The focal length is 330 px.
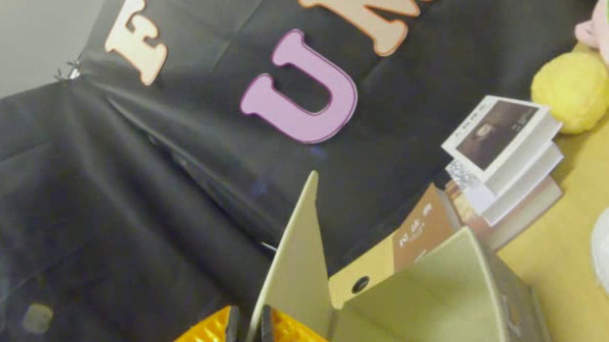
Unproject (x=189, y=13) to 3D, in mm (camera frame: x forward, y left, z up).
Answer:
(998, 377, 637)

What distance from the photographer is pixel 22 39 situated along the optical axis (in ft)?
3.272

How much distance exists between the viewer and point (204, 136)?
115.1 centimetres

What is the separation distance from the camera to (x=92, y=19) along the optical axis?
1.163 m

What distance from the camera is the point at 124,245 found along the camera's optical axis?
0.838 metres

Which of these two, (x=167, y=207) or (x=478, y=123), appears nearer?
(x=478, y=123)

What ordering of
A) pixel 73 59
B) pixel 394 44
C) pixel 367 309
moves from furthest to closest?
1. pixel 73 59
2. pixel 394 44
3. pixel 367 309

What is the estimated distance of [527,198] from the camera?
1.474 feet

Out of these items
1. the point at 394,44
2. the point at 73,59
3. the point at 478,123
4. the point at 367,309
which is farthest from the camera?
the point at 73,59

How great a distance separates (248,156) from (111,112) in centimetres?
64.0

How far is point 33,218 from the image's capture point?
69.7 centimetres

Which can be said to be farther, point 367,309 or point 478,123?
point 478,123

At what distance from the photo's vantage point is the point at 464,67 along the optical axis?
0.839 meters

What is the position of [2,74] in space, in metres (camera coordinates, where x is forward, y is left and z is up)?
(1.037, 1.405, 0.557)

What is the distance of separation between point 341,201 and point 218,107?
0.557m

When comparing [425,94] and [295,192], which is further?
[295,192]

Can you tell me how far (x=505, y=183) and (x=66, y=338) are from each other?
97.1 centimetres

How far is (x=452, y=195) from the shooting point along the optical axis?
0.690m

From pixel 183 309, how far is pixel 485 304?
76.4 centimetres

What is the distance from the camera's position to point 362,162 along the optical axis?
40.75 inches

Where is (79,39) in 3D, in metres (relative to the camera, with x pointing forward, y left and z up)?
(1.202, 1.029, 0.739)

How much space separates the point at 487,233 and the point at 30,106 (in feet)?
4.890

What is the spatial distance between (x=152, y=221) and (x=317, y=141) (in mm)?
600
